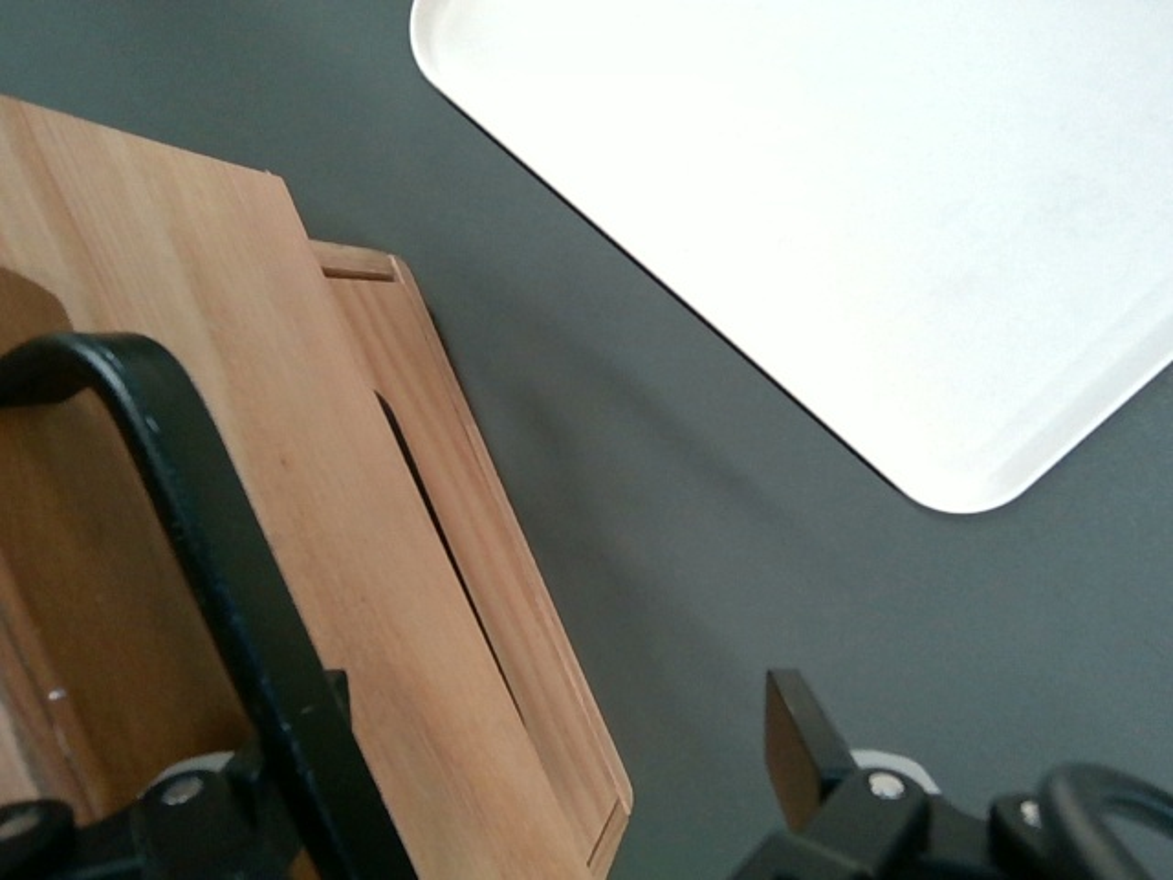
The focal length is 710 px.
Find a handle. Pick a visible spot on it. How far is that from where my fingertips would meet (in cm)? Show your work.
Where the fingertips would meet: pixel (550, 683), depth ≈ 15.5 cm
Handle: pixel (204, 532), depth ≈ 10.8 cm
Ahead = object depth − fingertip depth = 10.8 − 15.5 = -4.7 cm
Right of the fingertips ≈ -5.0 cm
Down from the fingertips ≈ -3.9 cm
Straight-line distance = √(ahead² + right² + down²) = √((-4.7)² + (-5.0)² + (-3.9)²) = 7.9 cm
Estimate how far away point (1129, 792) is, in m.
0.096
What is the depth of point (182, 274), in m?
0.176
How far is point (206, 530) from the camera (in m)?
0.108
